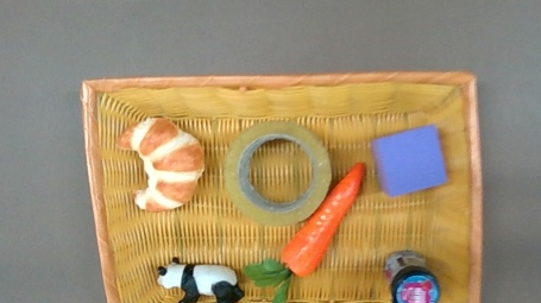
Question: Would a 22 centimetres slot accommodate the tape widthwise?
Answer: yes

